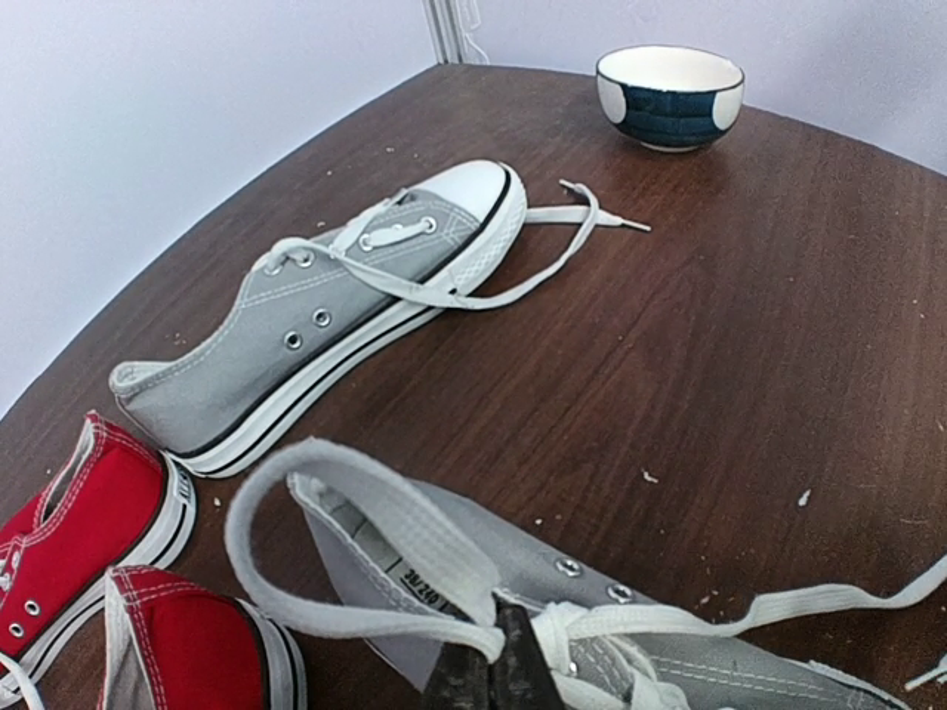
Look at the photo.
Q1. To centre the grey shoe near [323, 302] in the next shot, should the wrist yaw left or right?
A1. Left.

Q2. Which way should the gripper drift, left or right, to steer clear of the red sneaker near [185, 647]?
A2. Right.

Q3. Which side of the image is free of the grey shoe, left or right?
A3. Right.

Q4. A scanner reads this picture one horizontal line at a time, beginning with the top line. Which of the red sneaker or the grey shoe does it reach first?
A4. The grey shoe.

Q5. With +z pointing forward from the camera, does the red sneaker have the lesser z coordinate compared with the grey shoe?
A5. Yes.

Q6. Suppose you list the objects from nearest to farthest relative to the camera. Is the red sneaker listed later than the grey shoe?
A6. No.

